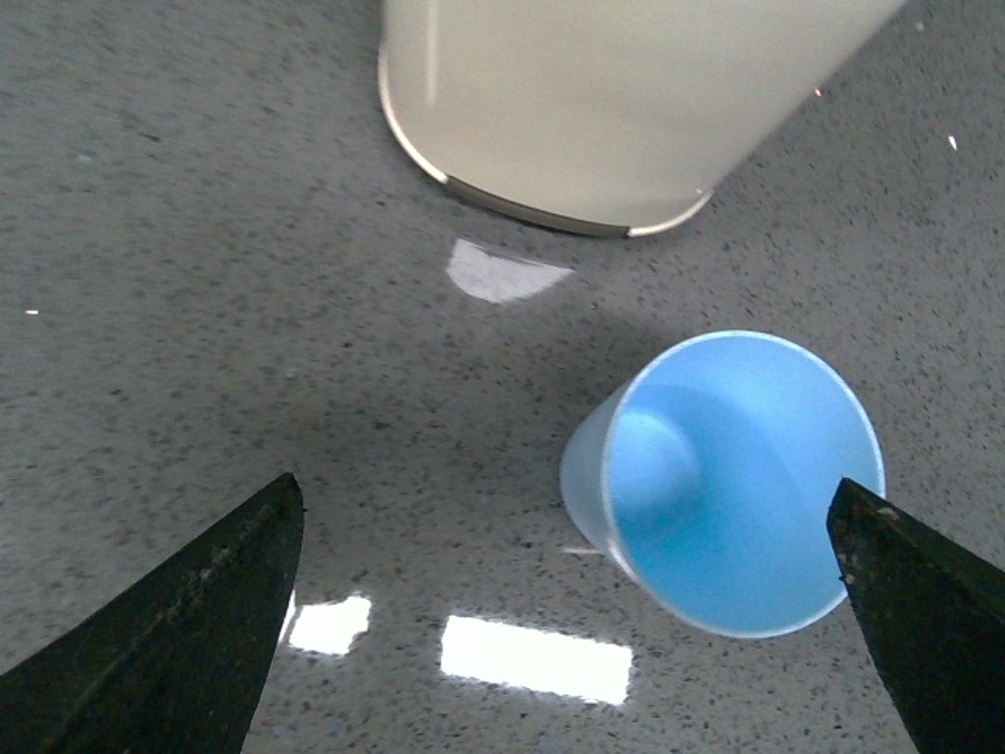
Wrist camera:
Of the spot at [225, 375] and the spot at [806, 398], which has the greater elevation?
the spot at [806, 398]
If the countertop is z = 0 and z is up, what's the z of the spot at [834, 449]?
7.3 cm
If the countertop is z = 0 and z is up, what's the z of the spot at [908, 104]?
0.0 cm
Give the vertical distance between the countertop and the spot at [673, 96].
9.4 cm
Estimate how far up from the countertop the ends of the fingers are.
12.8 cm
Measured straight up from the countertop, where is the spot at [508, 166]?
4.2 cm
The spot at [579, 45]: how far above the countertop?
10.1 cm
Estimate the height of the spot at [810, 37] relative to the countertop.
12.1 cm
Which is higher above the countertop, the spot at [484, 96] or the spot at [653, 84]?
the spot at [653, 84]
